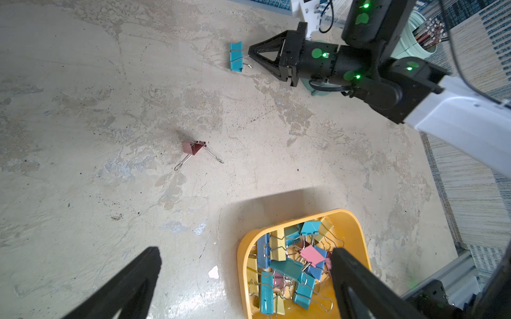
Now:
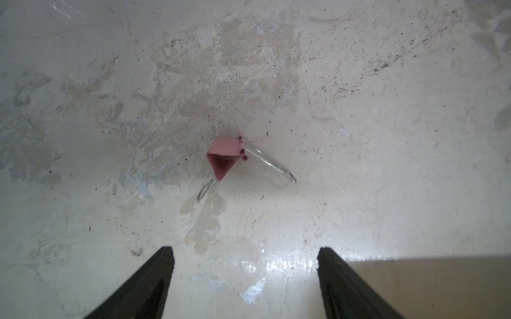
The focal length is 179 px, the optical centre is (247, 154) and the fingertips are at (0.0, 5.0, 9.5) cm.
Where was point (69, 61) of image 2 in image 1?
[65, 82]
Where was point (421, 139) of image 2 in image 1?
[267, 148]
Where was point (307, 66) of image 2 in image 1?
[226, 115]
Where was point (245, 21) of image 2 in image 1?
[197, 90]
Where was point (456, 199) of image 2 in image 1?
[279, 171]
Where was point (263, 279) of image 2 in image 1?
[207, 218]
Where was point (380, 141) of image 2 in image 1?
[254, 148]
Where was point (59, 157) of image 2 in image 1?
[40, 149]
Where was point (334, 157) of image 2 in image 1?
[238, 154]
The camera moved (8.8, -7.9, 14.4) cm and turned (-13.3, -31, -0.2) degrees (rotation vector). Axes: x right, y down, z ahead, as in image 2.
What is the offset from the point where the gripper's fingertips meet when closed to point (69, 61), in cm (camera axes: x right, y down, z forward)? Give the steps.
Match in image 1: (65, 82)
Lens distortion: small
Without the rotation = (65, 82) rotated by (13.3, 31, 0.2) degrees = (192, 58)
Parallax in x = 192 - 69 = 123 px
Pixels from centre = 192 - 247 = -55 px
Depth = (focal length * move right - pixels from centre * move ahead) / parallax = (179 * 8.8 - (-55) * 14.4) / 123 = (1575.2 - (-792)) / 123 = 2367.2 / 123 = 19.2 cm
Right of the camera ~ -19.2 cm
Down from the camera ~ -9.4 cm
From the fingertips = (right, down, depth) - fingertips = (-19.2, -9.4, 19.2) - (0.0, 5.0, 9.5) = (-19.2, -14.4, 9.7) cm
Is that point where the fingertips would close? no
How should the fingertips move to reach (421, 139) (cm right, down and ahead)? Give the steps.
Match in image 1: (267, 148)
Lens distortion: small
Without the rotation = (267, 148) rotated by (13.3, 31, 0.2) degrees = (388, 97)
Parallax in y = 97 - 139 = -42 px
Pixels from centre = 97 - 154 = -57 px
Depth = (focal length * move down - pixels from centre * move ahead) / parallax = (179 * (-7.9) - (-57) * 14.4) / (-42) = (-1414.1 - (-820.8)) / (-42) = -593.3 / (-42) = 14.1 cm
Right of the camera = (x - centre x) * depth / focal length = (421 - 247) * 14.1 / 179 = 13.7 cm
Down from the camera = (y - centre y) * depth / focal length = (139 - 154) * 14.1 / 179 = -1.2 cm
From the fingertips = (right, down, depth) - fingertips = (13.7, -1.2, 14.1) - (0.0, 5.0, 9.5) = (13.7, -6.2, 4.6) cm
Is that point where the fingertips would close? no
